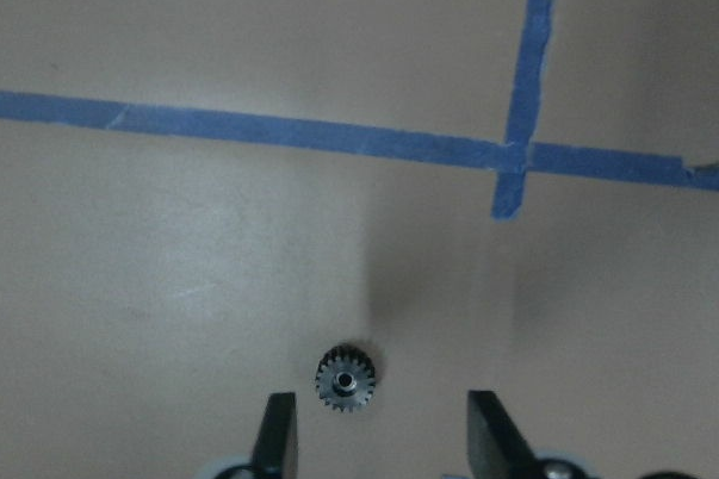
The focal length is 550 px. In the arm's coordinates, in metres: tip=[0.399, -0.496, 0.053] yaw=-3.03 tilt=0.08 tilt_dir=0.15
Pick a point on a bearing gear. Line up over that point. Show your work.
Bearing gear: at (346, 379)
Going straight down, the gripper lands at: (382, 362)
Error right in the image ≈ -0.012 m
Error up in the image ≈ -0.004 m
Image right, in the arm's axes = (cos(yaw), sin(yaw)) = (cos(-3.03), sin(-3.03)) = (-0.994, -0.111)
Image up, in the arm's axes = (-sin(yaw), cos(yaw)) = (0.111, -0.994)
Move = error right × image right + error up × image up = -0.012 × (-0.994, -0.111) + (-0.004) × (0.111, -0.994) = (0.011, 0.005) m
Target = tip + move = (0.399, -0.496) + (0.011, 0.005) = (0.410, -0.491) m
Length of the move = √(0.011² + 0.005²) = 0.012 m
Lined up to begin with (within 0.02 m)? 0.012 < 0.02, so yes
